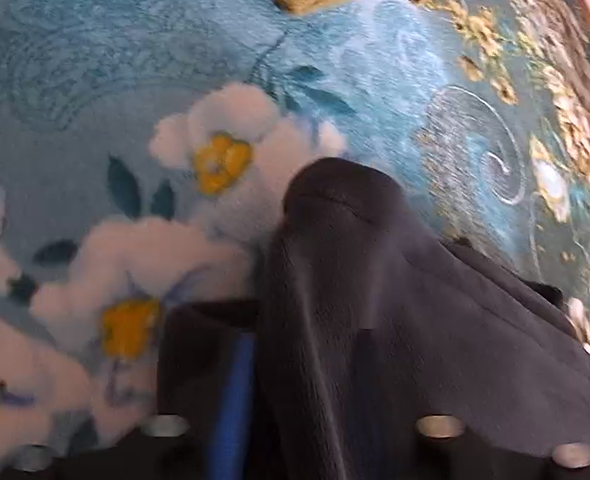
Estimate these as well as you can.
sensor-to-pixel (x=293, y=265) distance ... 14.3 centimeters.
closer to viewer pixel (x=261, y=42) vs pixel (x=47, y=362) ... Pixel (x=47, y=362).
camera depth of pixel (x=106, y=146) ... 15.3 centimeters.
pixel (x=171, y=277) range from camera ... 16.0 centimeters.
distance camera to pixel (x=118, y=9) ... 16.3 centimeters.
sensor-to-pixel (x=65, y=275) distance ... 13.7 centimeters.
